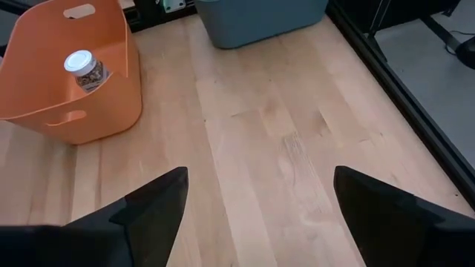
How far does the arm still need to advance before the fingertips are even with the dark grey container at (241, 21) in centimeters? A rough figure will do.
37 cm
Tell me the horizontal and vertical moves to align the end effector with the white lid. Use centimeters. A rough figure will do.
left: 25 cm / up: 3 cm
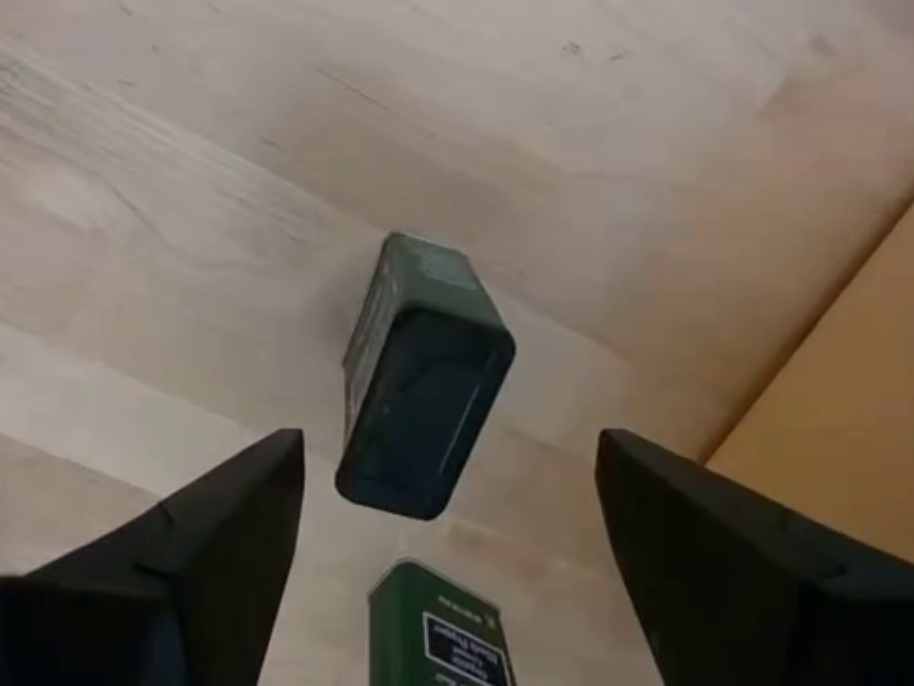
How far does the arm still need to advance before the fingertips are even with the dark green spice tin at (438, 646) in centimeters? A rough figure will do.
9 cm
